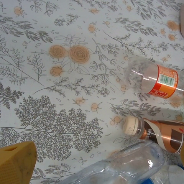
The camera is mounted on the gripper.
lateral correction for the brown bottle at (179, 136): right
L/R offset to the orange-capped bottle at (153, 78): 7.8 centimetres right
